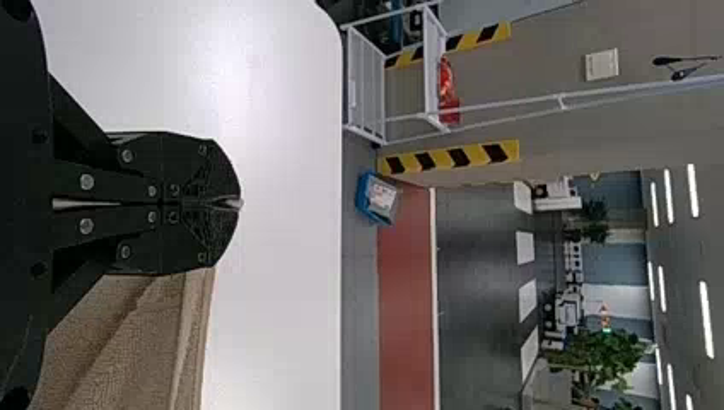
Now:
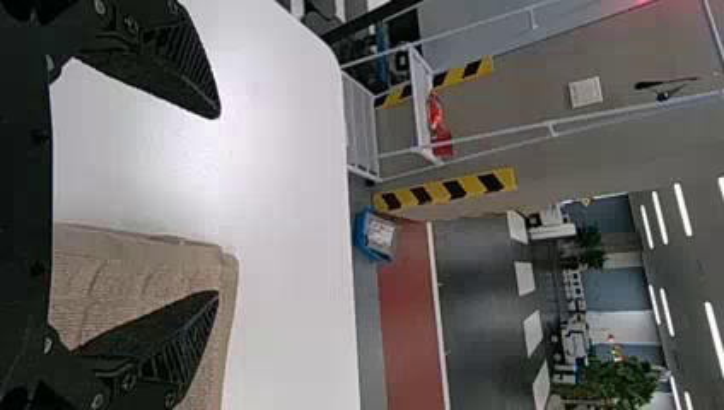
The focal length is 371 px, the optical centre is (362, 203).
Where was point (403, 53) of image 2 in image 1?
[418, 13]
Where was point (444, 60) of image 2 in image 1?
[462, 21]
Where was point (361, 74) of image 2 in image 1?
[374, 30]
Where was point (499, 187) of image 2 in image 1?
[503, 157]
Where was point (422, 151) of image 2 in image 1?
[428, 117]
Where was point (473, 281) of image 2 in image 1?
[472, 247]
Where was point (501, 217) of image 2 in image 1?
[506, 187]
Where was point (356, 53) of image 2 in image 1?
[369, 10]
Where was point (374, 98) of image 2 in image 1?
[385, 58]
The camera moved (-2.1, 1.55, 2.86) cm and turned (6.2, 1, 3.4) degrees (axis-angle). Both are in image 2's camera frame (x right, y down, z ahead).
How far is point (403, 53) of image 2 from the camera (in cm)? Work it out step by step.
Same point in image 1: (418, 13)
Lens distortion: small
Without the rotation = (418, 13) rotated by (-6.2, -1, -3.4) degrees = (399, 59)
Disparity in y = 59 - 53 = 6 px, too small to triangulate
Estimated depth ~ 228.1 cm
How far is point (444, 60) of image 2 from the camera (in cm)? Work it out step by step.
Same point in image 1: (462, 21)
Lens distortion: small
Without the rotation = (462, 21) rotated by (-6.2, -1, -3.4) degrees = (441, 64)
Disparity in y = 64 - 60 = 4 px, too small to triangulate
Estimated depth ~ 206.1 cm
